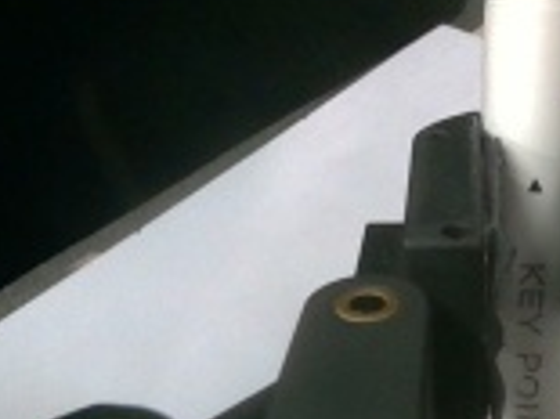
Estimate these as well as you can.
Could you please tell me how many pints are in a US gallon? 8 pints
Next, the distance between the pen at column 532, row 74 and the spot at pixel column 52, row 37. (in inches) Somewhere around 36 in.
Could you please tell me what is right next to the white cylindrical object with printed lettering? The dark gripper part is right next to it, on its left side.
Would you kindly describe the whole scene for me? A dark gripper with a brass-coloured ring reaches in from the bottom, beside a white cylinder with printed letters at the right edge. Behind them is a plain white sheet-like surface with a slanted edge, and the area at the upper left is very dark.
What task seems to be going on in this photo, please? The gripper seems to be holding or reaching for a white, pen-like object.
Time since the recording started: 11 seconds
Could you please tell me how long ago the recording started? 11 seconds
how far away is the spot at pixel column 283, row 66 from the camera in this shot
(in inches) Estimated at 45 in.
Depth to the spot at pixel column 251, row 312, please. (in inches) Depth: 16 in.
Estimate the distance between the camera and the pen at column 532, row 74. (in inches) Depth: 3 in.
